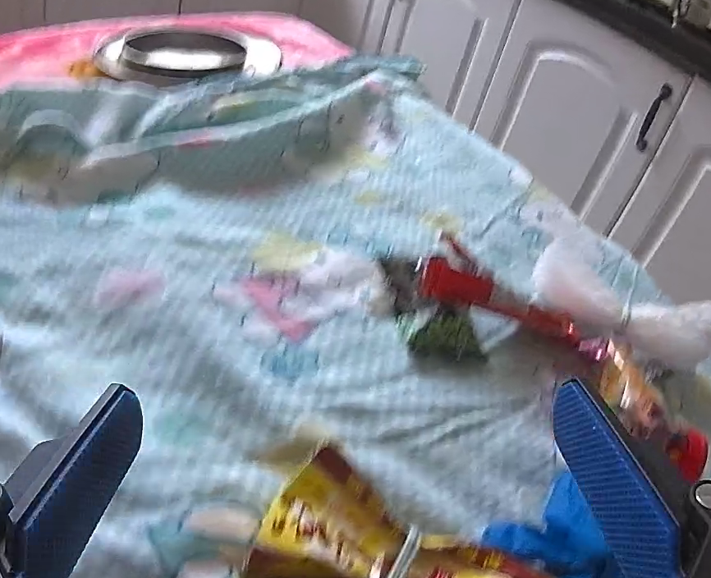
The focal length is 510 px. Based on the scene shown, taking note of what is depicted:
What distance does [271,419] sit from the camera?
21.2cm

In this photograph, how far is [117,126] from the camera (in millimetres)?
310

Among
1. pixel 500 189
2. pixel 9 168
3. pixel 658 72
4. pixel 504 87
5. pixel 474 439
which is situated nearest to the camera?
pixel 474 439

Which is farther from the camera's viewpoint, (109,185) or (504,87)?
(504,87)

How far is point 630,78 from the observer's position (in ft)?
2.38

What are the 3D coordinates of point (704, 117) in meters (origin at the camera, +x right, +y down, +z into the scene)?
(0.563, -0.261, 0.635)

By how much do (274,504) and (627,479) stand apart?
0.12m

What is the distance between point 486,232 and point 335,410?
19.7 cm

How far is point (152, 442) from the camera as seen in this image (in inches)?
7.40

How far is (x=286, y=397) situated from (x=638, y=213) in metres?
0.80

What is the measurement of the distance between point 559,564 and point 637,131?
0.80 meters

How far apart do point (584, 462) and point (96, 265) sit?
23.9cm

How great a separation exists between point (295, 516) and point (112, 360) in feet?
0.37

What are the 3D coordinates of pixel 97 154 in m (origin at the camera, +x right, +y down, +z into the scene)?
(-0.167, -0.085, 0.288)

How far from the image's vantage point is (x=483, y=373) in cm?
26.7

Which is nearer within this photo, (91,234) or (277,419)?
(277,419)

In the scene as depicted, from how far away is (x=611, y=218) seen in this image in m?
0.84

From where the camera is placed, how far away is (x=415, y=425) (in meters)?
0.23

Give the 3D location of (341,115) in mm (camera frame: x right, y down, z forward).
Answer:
(-11, -147, 411)

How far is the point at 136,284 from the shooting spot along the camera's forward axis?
0.24 metres

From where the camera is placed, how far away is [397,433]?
0.23m

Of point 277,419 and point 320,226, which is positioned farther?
point 320,226

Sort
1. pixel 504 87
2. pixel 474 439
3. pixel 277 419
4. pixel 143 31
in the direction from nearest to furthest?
pixel 277 419 < pixel 474 439 < pixel 143 31 < pixel 504 87
